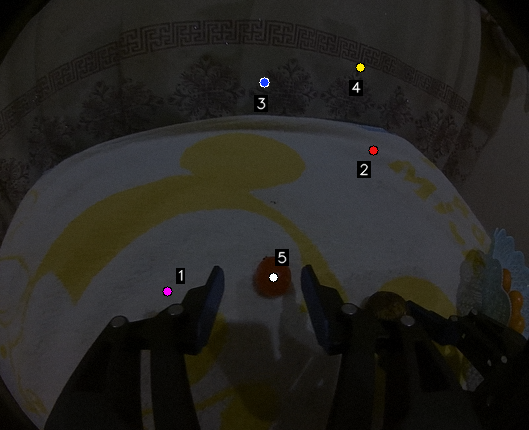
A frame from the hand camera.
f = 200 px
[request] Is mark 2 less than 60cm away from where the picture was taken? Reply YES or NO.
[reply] YES
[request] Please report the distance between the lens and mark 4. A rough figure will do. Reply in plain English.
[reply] Mark 4 appears at a camera distance of 31cm.
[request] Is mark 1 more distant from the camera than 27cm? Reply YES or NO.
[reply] NO
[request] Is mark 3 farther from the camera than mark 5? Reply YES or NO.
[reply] YES
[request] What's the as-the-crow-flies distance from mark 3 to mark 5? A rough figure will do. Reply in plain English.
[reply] The distance of mark 3 from mark 5 is about 34cm.
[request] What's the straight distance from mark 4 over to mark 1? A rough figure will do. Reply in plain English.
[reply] Between mark 4 and mark 1, the distance is 50cm.
